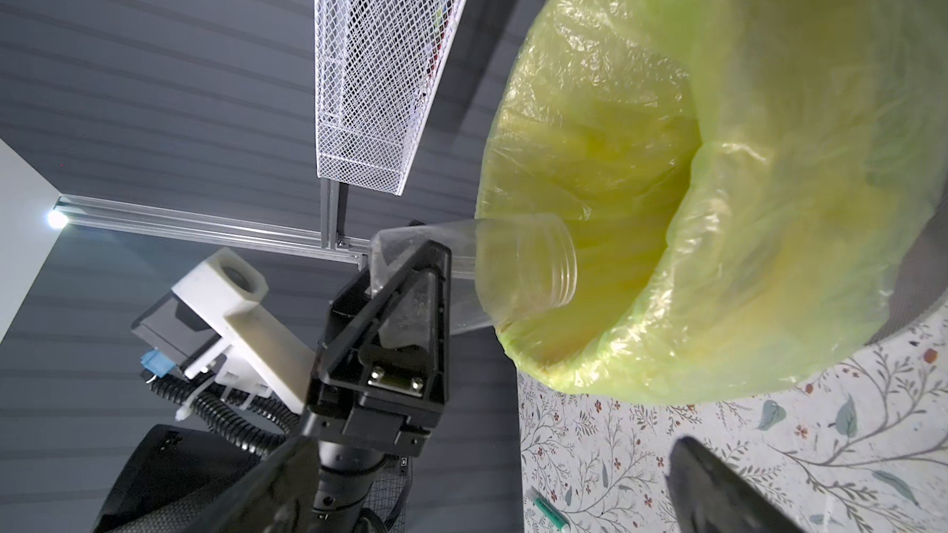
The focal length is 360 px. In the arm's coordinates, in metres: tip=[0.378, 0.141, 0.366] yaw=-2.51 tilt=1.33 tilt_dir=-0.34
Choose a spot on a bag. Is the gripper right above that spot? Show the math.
Bag: at (745, 88)
Going straight down, the gripper lands: right of the picture
Gap right in the picture ≈ 0.053 m (measured in the arm's xy plane; from this camera angle, the point appears left of the landing spot)
Gap up in the picture ≈ 0.103 m
Picture right, in the arm's axes = (cos(yaw), sin(yaw)) = (cos(-2.51), sin(-2.51)) = (-0.807, -0.590)
Picture up, in the arm's axes = (-sin(yaw), cos(yaw)) = (0.590, -0.807)
Move = gap right * picture right + gap up * picture up = 0.053 * (-0.807, -0.590) + 0.103 * (0.590, -0.807) = (0.018, -0.114) m
Target = tip + move = (0.378, 0.141) + (0.018, -0.114) = (0.396, 0.027) m
Distance to move = sqrt(0.018^2 + (-0.114)^2) = 0.115 m
Lined up (within 0.02 m)? 0.115 >= 0.02, so no
